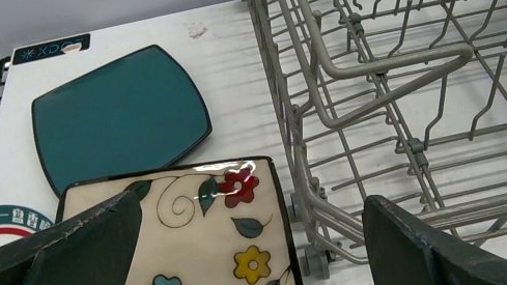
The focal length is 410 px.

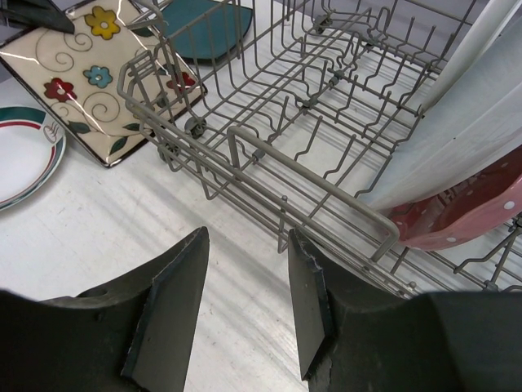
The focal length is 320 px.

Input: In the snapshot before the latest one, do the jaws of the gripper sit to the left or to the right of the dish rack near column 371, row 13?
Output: left
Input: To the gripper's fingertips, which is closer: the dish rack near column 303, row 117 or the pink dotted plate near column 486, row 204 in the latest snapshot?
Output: pink dotted plate
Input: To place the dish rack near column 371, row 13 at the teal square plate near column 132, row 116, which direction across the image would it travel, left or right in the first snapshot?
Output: left
